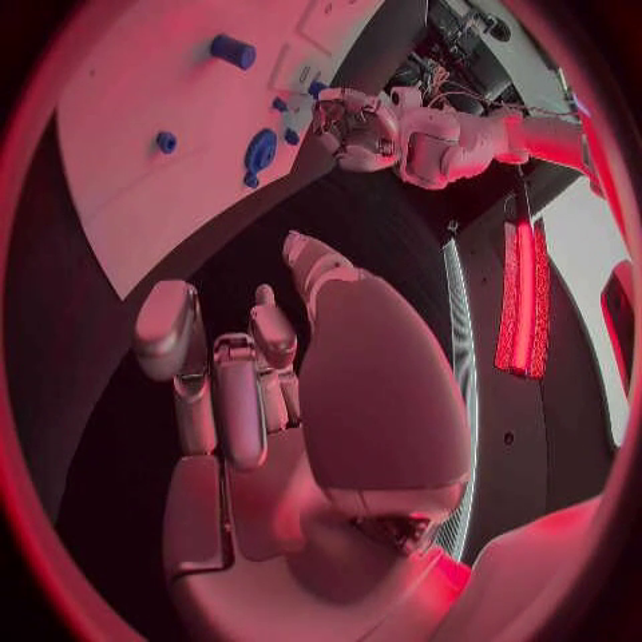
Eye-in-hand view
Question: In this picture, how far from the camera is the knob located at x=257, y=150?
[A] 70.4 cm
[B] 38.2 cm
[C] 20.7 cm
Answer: [C] 20.7 cm

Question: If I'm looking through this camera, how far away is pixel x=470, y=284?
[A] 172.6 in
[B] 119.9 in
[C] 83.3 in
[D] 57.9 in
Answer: [D] 57.9 in

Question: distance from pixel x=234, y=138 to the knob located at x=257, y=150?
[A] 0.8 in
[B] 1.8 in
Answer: [B] 1.8 in

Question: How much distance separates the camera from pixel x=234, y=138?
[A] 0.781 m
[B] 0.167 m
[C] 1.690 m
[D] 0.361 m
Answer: [B] 0.167 m

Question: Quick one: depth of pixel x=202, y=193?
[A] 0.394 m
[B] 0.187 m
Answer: [B] 0.187 m

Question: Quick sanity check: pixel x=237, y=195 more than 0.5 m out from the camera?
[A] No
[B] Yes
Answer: [A] No

